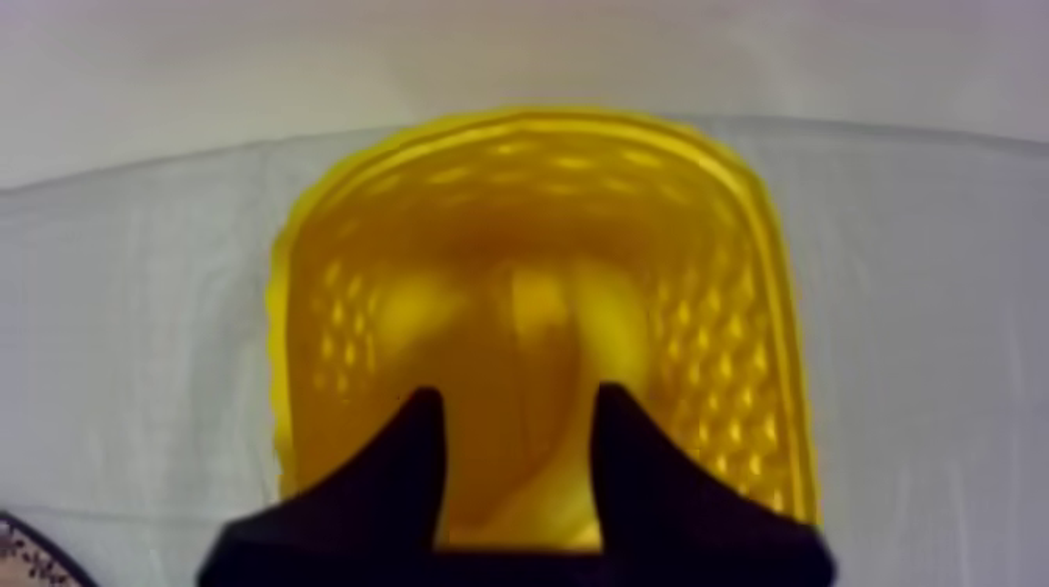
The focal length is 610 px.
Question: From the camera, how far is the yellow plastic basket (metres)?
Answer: Around 0.295 meters

